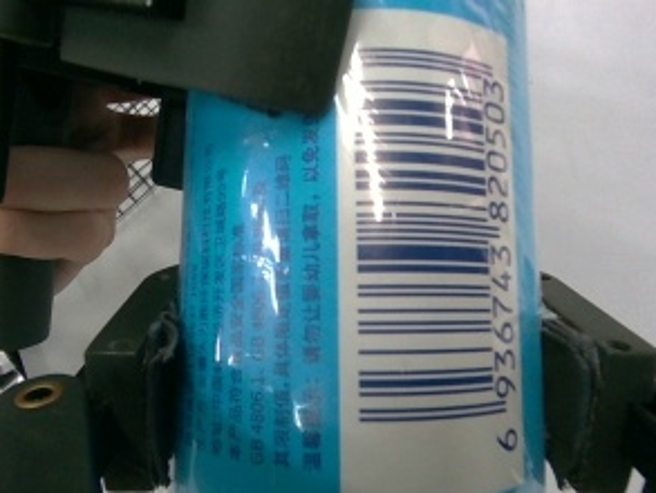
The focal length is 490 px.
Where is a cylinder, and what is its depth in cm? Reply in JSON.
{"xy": [278, 281], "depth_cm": 6.3}
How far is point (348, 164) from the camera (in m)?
0.063
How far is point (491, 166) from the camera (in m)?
0.068
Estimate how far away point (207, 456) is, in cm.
6.7
